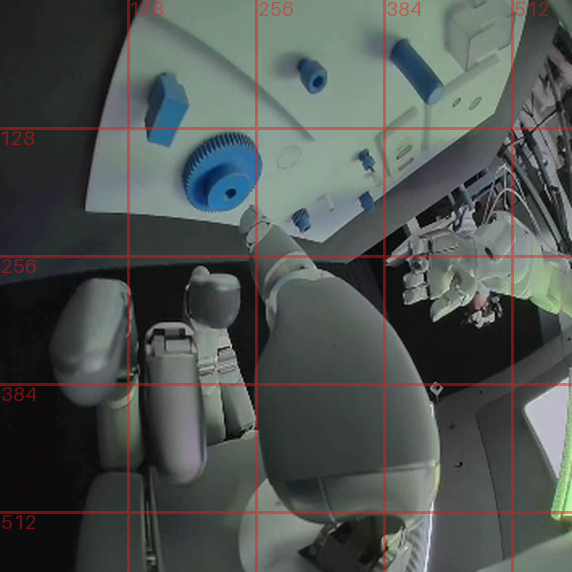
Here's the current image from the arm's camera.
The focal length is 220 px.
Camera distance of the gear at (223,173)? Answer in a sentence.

From the look of it, the gear at (223,173) is 134 millimeters from the camera.

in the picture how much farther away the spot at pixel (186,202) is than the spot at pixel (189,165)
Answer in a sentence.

Measured from the camera, the spot at pixel (186,202) sits behind the spot at pixel (189,165) by 36 millimeters.

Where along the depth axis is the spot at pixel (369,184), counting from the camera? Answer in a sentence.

The camera sees the spot at pixel (369,184) at a depth of 305 millimeters.

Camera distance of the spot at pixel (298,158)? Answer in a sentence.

In camera coordinates, the spot at pixel (298,158) has a depth of 190 millimeters.

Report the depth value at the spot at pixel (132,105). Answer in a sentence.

The distance from the camera to the spot at pixel (132,105) is 81 millimeters.

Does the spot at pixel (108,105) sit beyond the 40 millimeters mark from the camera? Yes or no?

yes

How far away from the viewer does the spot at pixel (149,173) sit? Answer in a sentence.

The distance from the camera to the spot at pixel (149,173) is 122 millimeters.

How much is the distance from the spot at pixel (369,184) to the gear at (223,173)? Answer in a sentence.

The spot at pixel (369,184) and the gear at (223,173) are 246 millimeters apart.

